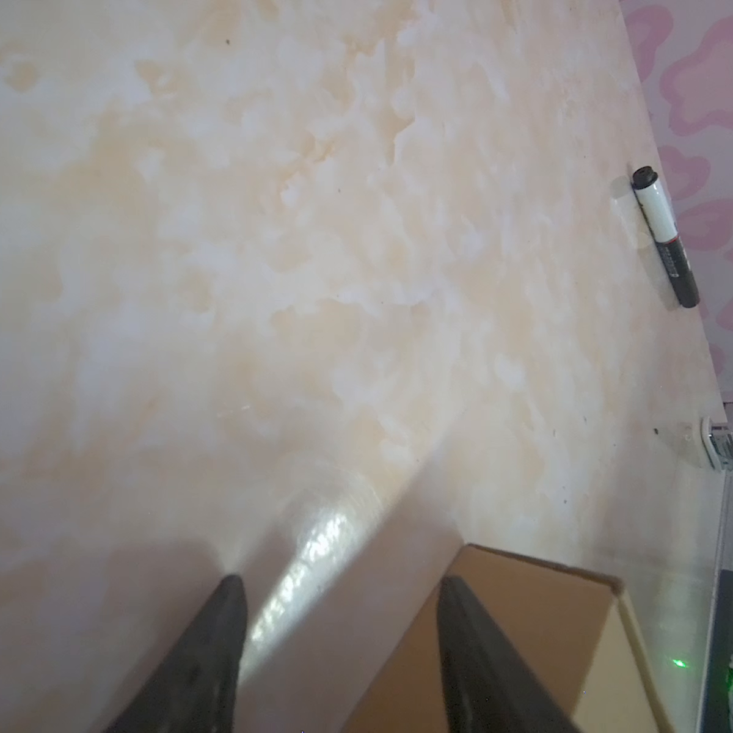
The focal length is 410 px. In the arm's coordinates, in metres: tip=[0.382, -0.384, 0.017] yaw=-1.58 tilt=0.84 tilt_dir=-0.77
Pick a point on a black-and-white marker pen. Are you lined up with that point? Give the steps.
Black-and-white marker pen: pixel (644, 181)
Spot straight below the gripper: (289, 577)
Offset right in the image: about 0.321 m
Offset up in the image: about 0.209 m
Image right, in the arm's axes = (cos(yaw), sin(yaw)) = (cos(-1.58), sin(-1.58)) = (-0.009, -1.000)
Image up, in the arm's axes = (-sin(yaw), cos(yaw)) = (1.000, -0.009)
Move = offset right * image right + offset up * image up = 0.321 * (-0.009, -1.000) + 0.209 * (1.000, -0.009) = (0.206, -0.323) m
New position = tip + move = (0.382, -0.384) + (0.206, -0.323) = (0.588, -0.707) m
Distance to move = sqrt(0.206^2 + (-0.323)^2) = 0.383 m
Lined up (within 0.02 m)? 0.383 >= 0.02, so no
